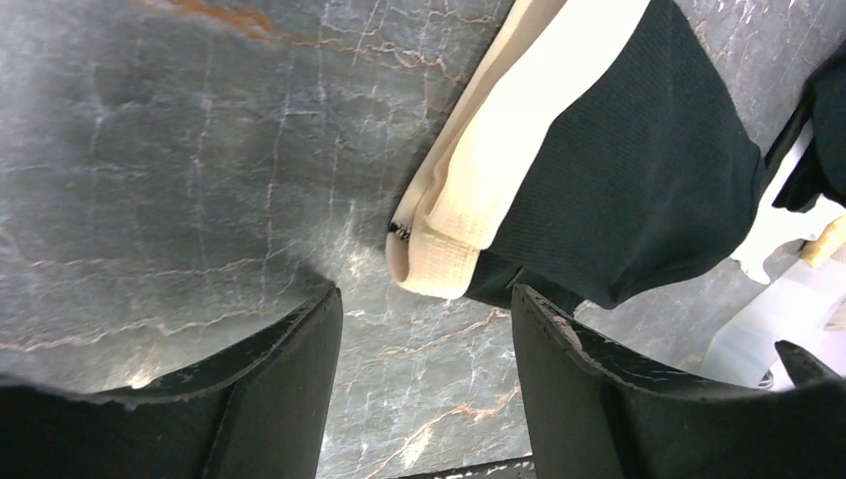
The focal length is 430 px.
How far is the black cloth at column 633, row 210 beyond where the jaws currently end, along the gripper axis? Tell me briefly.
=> Roughly 2.4 inches.
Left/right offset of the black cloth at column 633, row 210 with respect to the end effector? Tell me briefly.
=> Best guess: 3.9 inches to the right.
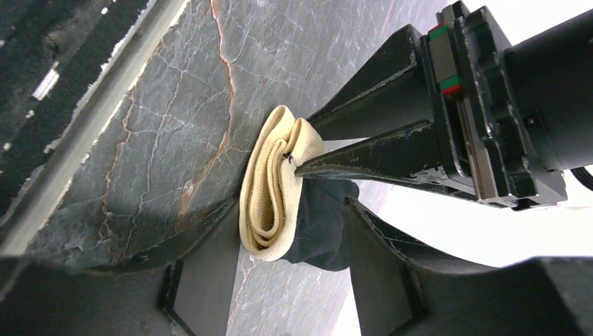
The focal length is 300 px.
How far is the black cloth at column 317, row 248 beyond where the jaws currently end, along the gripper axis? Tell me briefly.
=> Roughly 0.3 inches.
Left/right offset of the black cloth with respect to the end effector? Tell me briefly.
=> Best guess: 0.7 inches to the right.
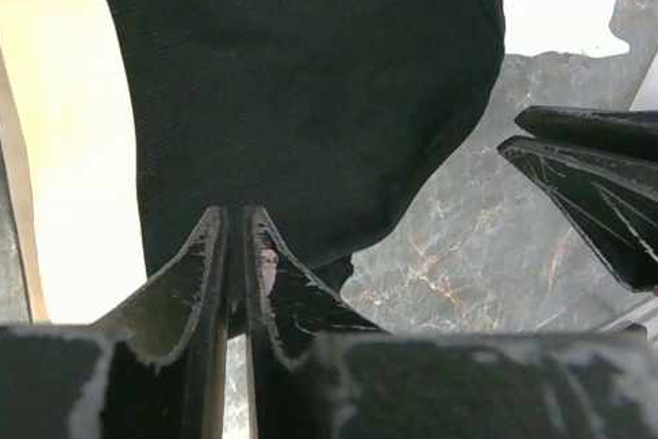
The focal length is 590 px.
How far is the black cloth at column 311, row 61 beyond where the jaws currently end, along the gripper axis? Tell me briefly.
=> Roughly 4.0 inches.
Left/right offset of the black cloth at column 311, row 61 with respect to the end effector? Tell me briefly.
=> Best guess: 1.2 inches to the right.
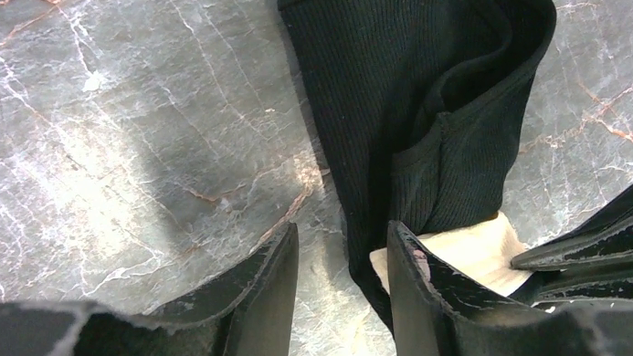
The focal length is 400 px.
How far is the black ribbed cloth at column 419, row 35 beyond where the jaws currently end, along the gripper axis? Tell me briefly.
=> Roughly 2.9 inches.
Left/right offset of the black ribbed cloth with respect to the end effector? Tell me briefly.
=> Best guess: 1.3 inches to the right.
